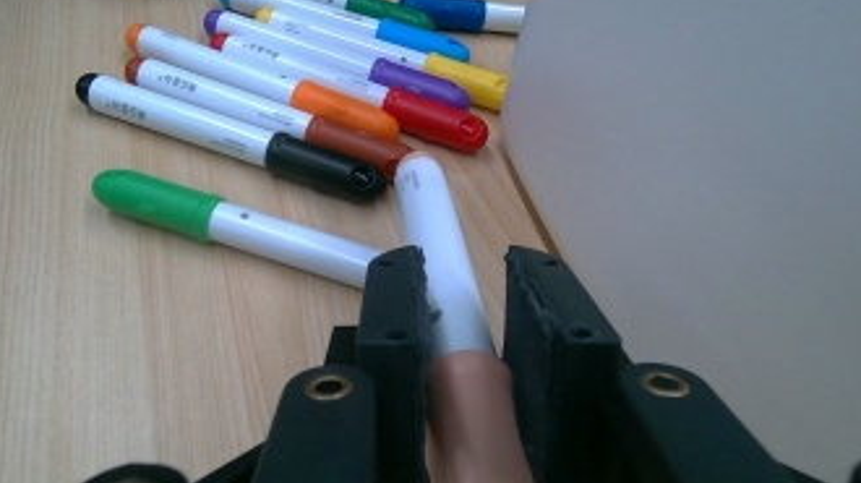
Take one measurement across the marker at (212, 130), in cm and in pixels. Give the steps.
Physical span ~ 13.2 cm
Edge pixels: (80, 83), (382, 191)
Apparent span = sqrt((382 - 80)**2 + (191 - 83)**2) = 321 px
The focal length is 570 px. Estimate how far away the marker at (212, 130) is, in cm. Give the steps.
Depth = focal length * physical span / apparent span = 570 * 13.2 / 321 = 23.4 cm
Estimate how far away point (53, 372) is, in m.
0.170
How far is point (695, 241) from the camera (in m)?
0.143
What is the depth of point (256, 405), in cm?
17.3
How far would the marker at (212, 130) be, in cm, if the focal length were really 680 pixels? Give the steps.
Depth = focal length * physical span / apparent span = 680 * 13.2 / 321 = 28.0 cm
